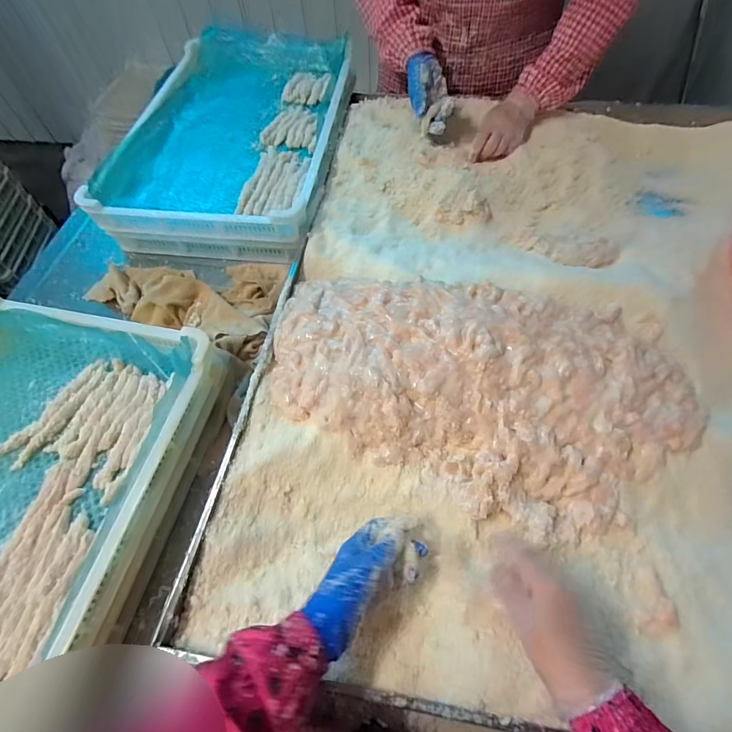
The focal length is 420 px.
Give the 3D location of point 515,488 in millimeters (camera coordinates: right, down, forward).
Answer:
(173, 142, 484)

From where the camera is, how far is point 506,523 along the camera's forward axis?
0.47 metres

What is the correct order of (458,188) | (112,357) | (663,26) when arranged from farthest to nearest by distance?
1. (663,26)
2. (458,188)
3. (112,357)

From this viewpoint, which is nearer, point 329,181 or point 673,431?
point 673,431

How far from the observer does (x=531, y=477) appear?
0.49 meters

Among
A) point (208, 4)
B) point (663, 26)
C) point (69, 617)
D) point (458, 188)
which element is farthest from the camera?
point (208, 4)

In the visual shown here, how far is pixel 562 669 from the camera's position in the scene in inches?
12.50

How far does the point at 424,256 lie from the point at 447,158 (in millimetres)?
276

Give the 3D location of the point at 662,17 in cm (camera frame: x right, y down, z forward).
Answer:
(92.7, -109.0, 130.2)

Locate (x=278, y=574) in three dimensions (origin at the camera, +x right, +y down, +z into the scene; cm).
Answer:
(-9.7, 23.3, 46.8)

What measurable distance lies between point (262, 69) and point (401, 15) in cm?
36.3

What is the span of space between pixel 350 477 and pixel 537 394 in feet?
0.82

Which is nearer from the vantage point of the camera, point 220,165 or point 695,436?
point 695,436

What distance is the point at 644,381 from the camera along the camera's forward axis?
52.8cm

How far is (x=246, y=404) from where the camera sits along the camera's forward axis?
543 mm

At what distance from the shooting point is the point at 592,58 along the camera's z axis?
79.5 cm

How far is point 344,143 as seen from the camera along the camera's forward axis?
2.697 ft

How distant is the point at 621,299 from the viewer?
0.59 metres

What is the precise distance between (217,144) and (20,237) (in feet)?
4.14

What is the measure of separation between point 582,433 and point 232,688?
433 mm

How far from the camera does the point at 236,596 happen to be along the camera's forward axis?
44.9 cm

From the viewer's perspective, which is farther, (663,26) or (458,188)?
(663,26)

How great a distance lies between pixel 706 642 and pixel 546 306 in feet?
1.29
